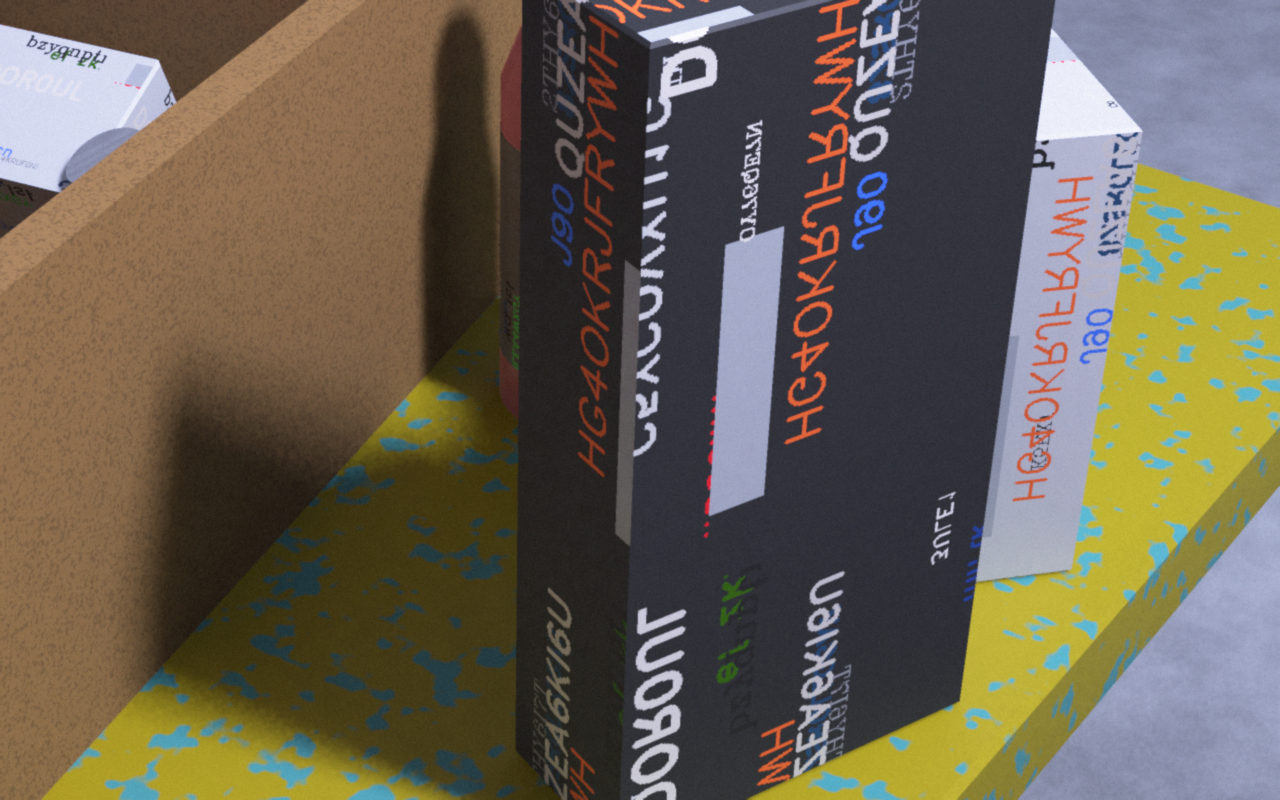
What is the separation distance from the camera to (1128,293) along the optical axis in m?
0.715

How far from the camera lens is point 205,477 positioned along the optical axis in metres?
0.560

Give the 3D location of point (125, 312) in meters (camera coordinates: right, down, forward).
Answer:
(-0.105, -0.018, 0.509)

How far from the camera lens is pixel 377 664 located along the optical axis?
0.565m

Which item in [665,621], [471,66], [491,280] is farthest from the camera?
[491,280]

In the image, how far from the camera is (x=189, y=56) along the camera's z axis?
0.707 m

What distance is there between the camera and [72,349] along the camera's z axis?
1.617 ft

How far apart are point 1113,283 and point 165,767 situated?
23.4 cm

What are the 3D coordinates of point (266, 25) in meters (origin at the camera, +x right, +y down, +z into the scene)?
(-0.104, -0.104, 0.691)

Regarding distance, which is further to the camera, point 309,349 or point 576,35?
point 309,349

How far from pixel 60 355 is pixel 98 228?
0.086 feet

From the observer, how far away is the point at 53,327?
1.589 ft

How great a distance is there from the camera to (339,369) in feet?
2.013

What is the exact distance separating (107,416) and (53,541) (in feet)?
0.092

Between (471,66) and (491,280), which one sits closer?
(471,66)

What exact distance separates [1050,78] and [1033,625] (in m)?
0.128

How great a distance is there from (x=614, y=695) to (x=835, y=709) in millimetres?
62

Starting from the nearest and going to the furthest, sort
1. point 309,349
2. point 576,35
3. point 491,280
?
point 576,35 < point 309,349 < point 491,280

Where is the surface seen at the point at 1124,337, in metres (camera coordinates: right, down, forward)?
(0.135, -0.017, 0.695)

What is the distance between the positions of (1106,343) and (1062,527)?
5.1 centimetres

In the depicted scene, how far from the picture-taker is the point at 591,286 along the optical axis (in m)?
0.454

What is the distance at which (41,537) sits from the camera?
0.499m
